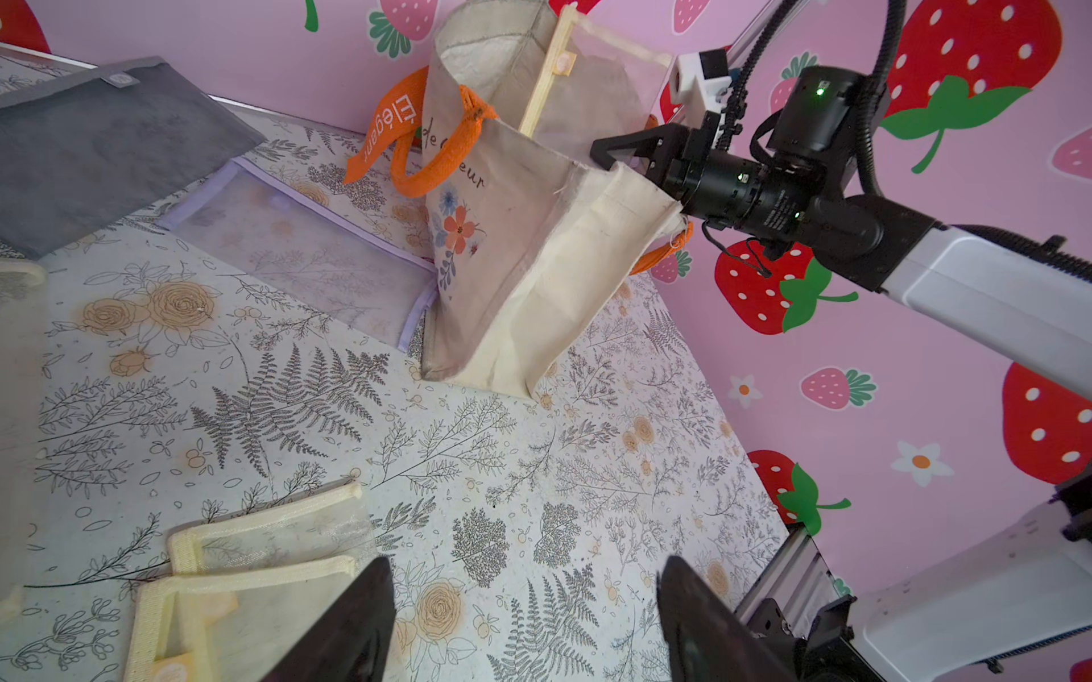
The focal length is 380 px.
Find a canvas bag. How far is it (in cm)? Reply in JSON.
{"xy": [547, 225], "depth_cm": 28.2}
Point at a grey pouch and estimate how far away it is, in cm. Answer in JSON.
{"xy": [111, 136], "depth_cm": 34.4}
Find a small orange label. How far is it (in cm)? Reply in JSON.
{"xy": [396, 121], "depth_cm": 37.5}
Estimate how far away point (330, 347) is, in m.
0.363
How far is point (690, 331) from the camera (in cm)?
77.7
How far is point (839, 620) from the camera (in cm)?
39.7
